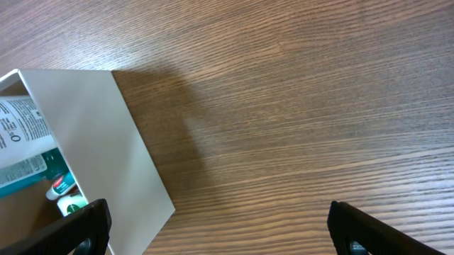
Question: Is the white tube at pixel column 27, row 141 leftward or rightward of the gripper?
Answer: Left.

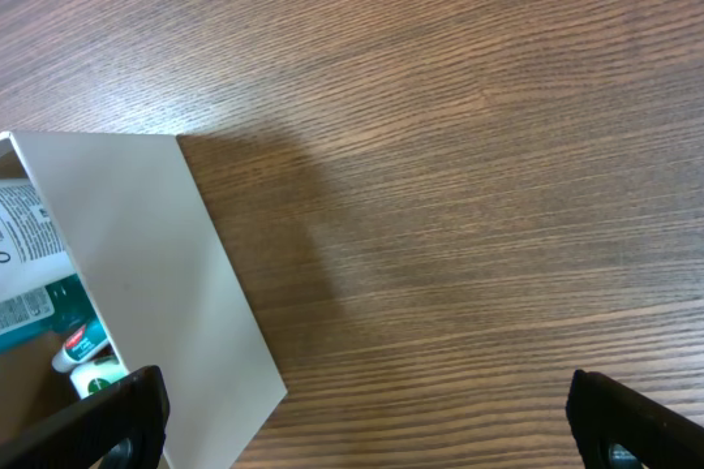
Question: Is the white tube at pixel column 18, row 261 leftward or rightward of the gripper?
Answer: Left.

